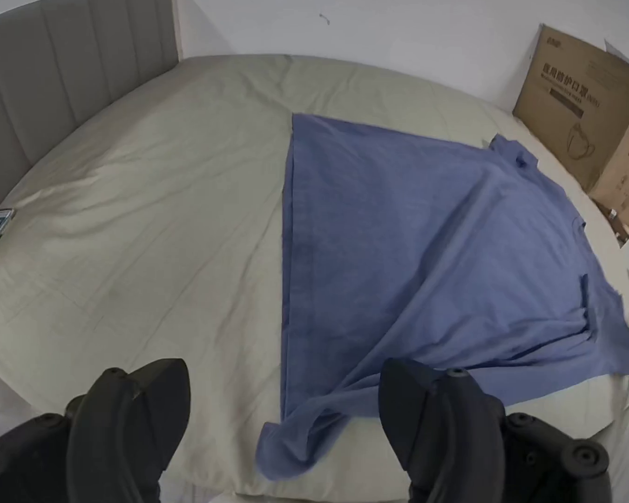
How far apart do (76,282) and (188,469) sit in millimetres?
204

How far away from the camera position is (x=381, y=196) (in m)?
0.32

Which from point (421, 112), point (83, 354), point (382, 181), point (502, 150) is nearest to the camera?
point (83, 354)

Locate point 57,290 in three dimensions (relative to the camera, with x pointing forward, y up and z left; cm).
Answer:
(17.8, -4.0, 25.4)

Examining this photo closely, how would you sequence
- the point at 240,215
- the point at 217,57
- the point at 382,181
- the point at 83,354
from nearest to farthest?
the point at 83,354, the point at 240,215, the point at 382,181, the point at 217,57

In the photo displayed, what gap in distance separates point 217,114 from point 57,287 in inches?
15.58

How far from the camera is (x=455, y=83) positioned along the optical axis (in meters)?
0.89

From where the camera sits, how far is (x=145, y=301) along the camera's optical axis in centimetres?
19.6

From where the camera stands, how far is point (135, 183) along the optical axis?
291 mm

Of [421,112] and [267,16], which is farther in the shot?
[267,16]

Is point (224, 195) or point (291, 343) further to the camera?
point (224, 195)

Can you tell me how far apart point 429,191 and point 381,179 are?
74 millimetres

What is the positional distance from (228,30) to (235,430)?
1202 mm

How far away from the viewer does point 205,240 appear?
247mm

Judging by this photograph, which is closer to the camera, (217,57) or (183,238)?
(183,238)

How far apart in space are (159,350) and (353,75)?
857mm

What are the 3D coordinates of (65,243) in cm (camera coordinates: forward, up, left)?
(21.3, 0.9, 28.4)

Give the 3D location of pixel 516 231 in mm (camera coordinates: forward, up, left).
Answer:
(322, 29, -299)

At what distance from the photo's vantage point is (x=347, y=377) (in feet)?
0.60

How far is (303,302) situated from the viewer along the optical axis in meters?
0.22

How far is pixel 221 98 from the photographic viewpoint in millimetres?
485

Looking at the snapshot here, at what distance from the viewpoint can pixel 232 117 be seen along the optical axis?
42.5cm

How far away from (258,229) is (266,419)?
0.18 m
